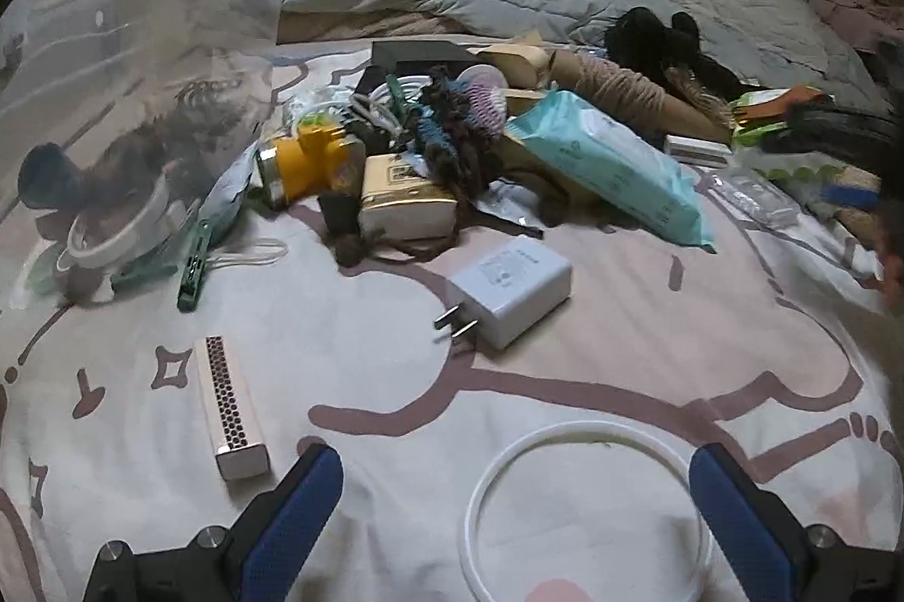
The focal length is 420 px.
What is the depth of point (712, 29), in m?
0.707
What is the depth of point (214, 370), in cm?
12.2
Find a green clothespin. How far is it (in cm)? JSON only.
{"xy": [194, 265], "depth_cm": 17.2}
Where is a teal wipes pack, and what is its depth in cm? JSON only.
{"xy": [605, 163], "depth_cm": 22.6}
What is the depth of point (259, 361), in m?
0.154
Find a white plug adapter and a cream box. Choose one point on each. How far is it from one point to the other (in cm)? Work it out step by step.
White plug adapter: at (510, 289), depth ≈ 17.1 cm
Cream box: at (408, 197), depth ≈ 20.9 cm
Offset across the image ≈ 7.6 cm
Depth offset = 20.9 − 17.1 = 3.8 cm
Distance = √(offset across the image² + depth offset²) = √(7.6² + 3.8²) = 8.5 cm
